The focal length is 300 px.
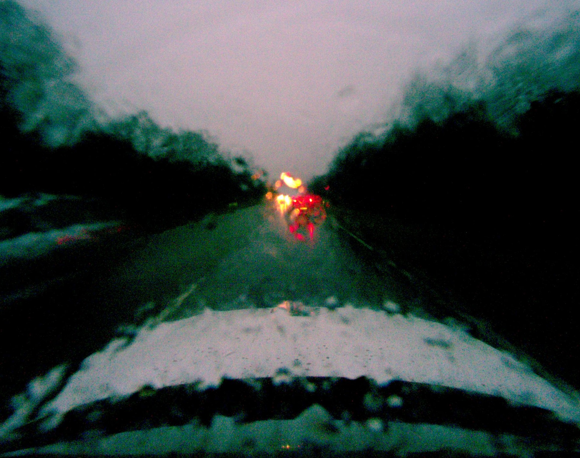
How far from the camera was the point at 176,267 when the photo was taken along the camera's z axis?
659cm

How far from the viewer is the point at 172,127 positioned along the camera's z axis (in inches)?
973

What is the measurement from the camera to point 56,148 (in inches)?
527

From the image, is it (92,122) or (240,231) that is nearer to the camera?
(240,231)

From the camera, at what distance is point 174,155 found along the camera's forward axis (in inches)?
1002

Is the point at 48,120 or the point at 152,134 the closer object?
the point at 48,120

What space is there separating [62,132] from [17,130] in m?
2.96

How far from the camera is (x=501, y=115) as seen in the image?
47.0 ft

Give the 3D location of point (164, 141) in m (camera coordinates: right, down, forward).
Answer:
(-10.77, -7.37, 25.34)

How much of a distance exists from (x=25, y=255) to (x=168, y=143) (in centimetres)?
2471

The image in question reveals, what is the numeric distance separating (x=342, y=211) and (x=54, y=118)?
63.0ft

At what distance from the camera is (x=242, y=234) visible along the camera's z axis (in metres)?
11.9

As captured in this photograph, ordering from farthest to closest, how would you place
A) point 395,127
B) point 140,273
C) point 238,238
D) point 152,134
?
point 152,134 > point 395,127 > point 238,238 > point 140,273

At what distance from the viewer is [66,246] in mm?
3777

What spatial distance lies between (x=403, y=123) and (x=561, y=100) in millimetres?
7524

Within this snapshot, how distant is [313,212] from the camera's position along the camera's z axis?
2185cm

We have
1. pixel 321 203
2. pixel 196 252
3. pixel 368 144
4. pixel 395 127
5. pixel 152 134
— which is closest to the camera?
pixel 196 252

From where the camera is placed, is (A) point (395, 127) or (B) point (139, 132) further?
(B) point (139, 132)

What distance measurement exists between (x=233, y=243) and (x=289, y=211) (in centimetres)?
1256

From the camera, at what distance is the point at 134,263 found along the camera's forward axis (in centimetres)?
554

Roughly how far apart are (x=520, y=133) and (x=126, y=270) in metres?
15.5

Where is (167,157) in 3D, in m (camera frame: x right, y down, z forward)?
(-10.50, -6.06, 25.50)

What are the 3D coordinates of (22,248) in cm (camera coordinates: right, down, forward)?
(-283, 19, 328)
